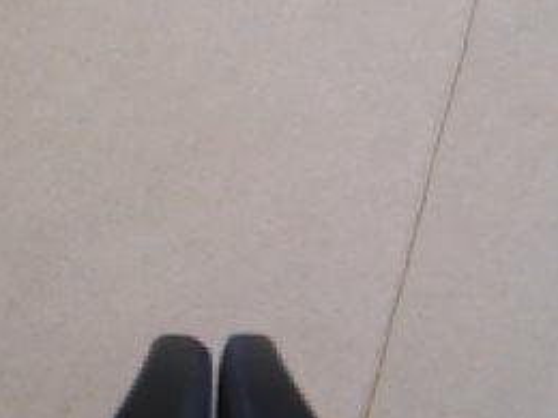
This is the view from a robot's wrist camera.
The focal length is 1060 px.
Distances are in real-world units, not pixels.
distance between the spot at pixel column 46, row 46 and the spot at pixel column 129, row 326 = 89 millimetres.
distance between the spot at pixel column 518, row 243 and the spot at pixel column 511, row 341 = 27 millimetres.
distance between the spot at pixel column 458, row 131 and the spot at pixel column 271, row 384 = 201 millimetres.
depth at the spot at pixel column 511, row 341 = 275 millimetres.
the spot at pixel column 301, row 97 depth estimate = 300 millimetres.
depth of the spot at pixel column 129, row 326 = 272 millimetres.
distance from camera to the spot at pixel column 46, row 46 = 304 millimetres.
